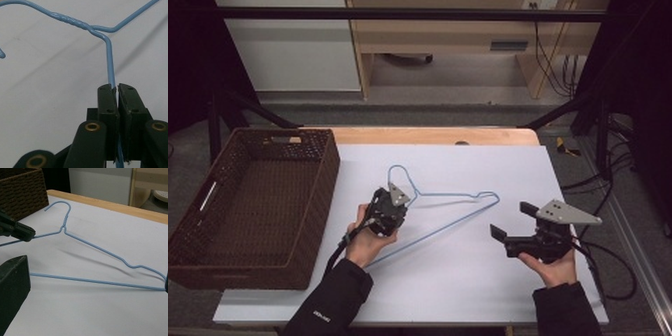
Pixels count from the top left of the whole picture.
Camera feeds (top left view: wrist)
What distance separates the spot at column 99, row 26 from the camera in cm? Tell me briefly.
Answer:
Looks like 21.6 centimeters.
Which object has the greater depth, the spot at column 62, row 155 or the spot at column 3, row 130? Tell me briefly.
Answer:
The spot at column 3, row 130.
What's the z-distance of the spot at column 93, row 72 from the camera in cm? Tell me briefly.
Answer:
The depth is 18.9 centimeters.
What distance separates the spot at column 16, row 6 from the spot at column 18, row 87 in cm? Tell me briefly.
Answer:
Around 14.5 centimeters.
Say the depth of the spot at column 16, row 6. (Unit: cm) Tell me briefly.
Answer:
Its depth is about 27.6 centimeters.
